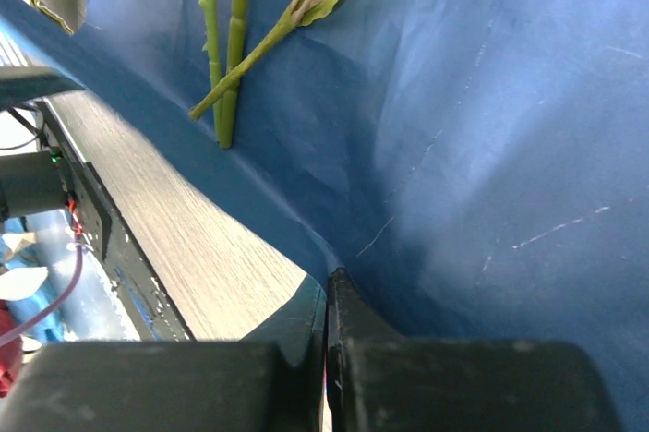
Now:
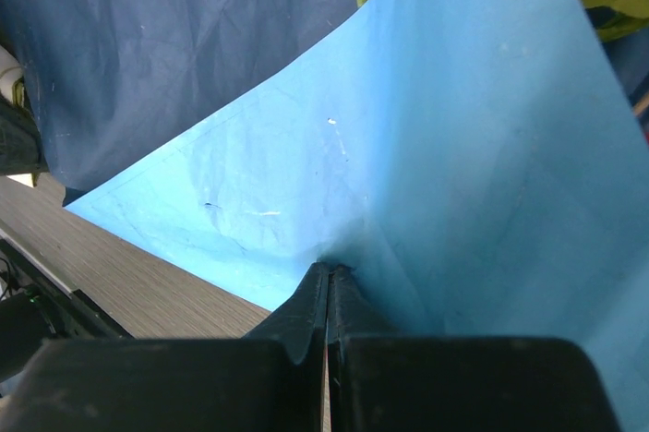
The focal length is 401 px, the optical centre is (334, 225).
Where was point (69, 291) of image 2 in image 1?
[84, 161]
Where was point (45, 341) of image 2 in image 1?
[57, 194]
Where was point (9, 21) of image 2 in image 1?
out of view
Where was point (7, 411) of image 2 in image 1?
on the gripper
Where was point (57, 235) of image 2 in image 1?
[81, 113]
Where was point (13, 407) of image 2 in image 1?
on the gripper
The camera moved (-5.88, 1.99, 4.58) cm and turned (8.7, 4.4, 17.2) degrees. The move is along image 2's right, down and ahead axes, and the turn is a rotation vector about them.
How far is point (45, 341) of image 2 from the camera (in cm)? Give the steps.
In image 1: (57, 194)
Lens distortion: small
With the camera's turn undone = (57, 194) rotated by (-8.7, -4.4, -17.2) degrees = (17, 349)
Parallax in x = 17 - 45 = -28 px
Pixels from centre = 17 - 334 = -317 px
Depth = (focal length * move right - pixels from centre * move ahead) / parallax = (401 * (-5.88) - (-317) * 4.58) / (-28) = (-2357.88 - (-1451.86)) / (-28) = -906.02 / (-28) = 32.4 cm
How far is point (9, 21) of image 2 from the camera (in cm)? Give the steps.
In image 1: out of view, so can't triangulate
Depth ≈ 21.9 cm
